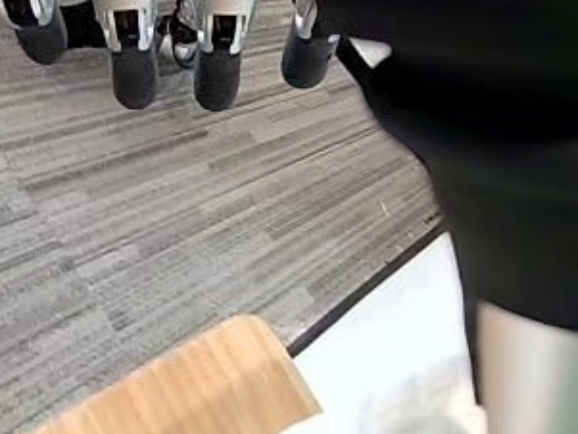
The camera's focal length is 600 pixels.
Measured from the camera, the closer of pixel (146,200) and pixel (481,192) is pixel (481,192).
The image puts pixel (308,208) at a depth of 1037 mm.
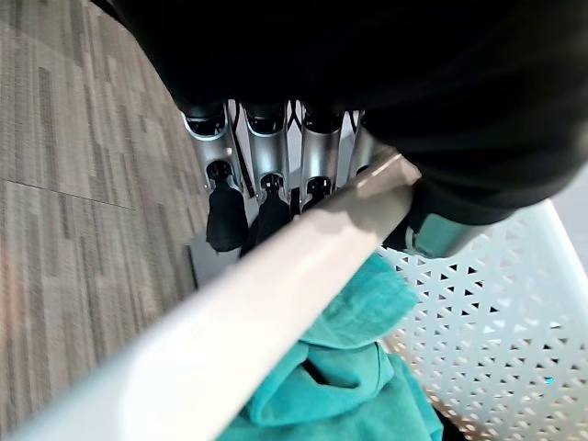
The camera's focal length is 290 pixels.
Measured from the camera, the closer of pixel (303,259) and pixel (498,230) is pixel (303,259).
The image puts pixel (418,357) at a depth of 214 mm.
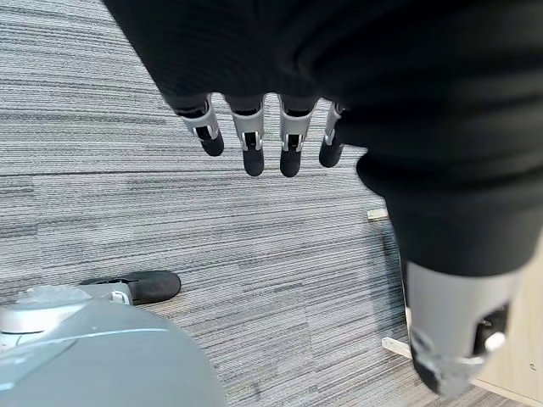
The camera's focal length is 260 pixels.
Measured from the camera, the closer of pixel (301,214) and pixel (475,351) is pixel (475,351).
The image puts pixel (156,299) at a depth of 523 mm.
